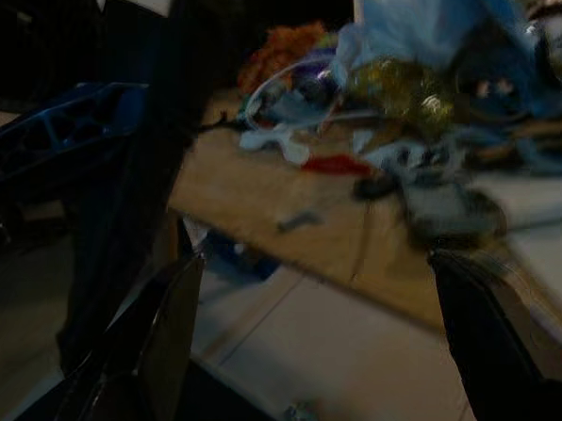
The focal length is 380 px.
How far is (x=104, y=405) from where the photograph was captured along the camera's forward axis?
6.3 cm

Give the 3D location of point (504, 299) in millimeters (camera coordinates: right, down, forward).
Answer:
(47, 19, 79)

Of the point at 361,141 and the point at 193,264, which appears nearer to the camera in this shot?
the point at 193,264

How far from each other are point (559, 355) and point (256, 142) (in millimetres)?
392

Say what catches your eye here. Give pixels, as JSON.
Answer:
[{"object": "dark bag", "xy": [129, 176]}]

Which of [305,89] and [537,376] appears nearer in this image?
[537,376]

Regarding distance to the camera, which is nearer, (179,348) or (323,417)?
(179,348)

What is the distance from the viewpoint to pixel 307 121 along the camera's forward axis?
17.38 inches

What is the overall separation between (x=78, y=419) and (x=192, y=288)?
0.042 meters

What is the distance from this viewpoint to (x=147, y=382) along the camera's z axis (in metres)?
0.069

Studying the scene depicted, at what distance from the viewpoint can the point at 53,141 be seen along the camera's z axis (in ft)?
0.352

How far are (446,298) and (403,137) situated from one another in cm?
29.9

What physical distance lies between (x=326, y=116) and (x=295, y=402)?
26.90 inches

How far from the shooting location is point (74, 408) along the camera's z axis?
6.2 cm

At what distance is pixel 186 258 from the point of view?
9.5 centimetres

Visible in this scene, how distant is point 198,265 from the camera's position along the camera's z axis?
0.100 metres

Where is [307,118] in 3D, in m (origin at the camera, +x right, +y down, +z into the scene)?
(0.031, -0.107, 0.445)

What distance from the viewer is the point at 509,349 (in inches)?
2.79
